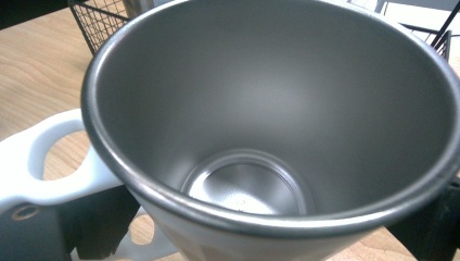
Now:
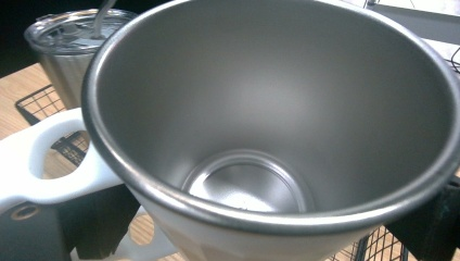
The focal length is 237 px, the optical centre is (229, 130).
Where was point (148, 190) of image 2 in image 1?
on the gripper
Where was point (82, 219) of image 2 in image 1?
on the gripper
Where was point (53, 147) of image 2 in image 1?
hidden
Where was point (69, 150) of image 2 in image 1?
hidden
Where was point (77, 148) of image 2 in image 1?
hidden
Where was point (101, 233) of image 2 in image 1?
on the gripper
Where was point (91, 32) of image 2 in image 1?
out of view
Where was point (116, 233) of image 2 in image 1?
on the gripper
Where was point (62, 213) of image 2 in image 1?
on the gripper
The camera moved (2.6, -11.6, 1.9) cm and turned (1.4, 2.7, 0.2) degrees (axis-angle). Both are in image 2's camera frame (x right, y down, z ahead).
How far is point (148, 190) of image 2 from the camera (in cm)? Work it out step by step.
In image 1: it moves with the camera, so can't triangulate
Estimated depth ≈ 4.1 cm
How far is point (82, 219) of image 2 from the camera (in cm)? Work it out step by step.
In image 1: it moves with the camera, so can't triangulate
Estimated depth ≈ 6.0 cm
